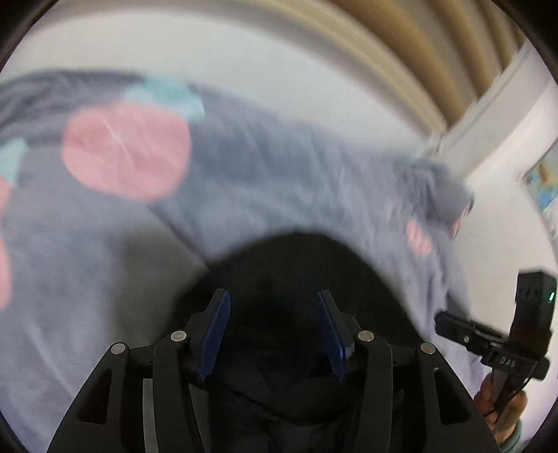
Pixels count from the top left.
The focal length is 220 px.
far object the surface at (383,182) vs the surface at (178,217) ... surface at (383,182)
spatial distance the surface at (178,217) to the surface at (108,342) (cm) ... 15.1
depth reading for the surface at (119,157) (cm) ... 20.5
